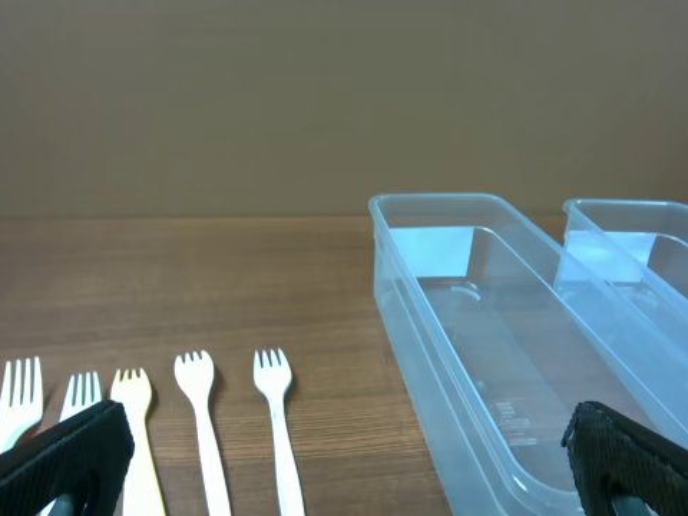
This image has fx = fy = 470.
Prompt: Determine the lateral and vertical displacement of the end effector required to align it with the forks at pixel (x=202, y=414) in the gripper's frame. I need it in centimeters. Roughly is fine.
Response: You'd move 10 cm left and 17 cm down.

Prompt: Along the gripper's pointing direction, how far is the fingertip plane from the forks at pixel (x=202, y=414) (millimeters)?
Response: 170 mm from the fingertips.

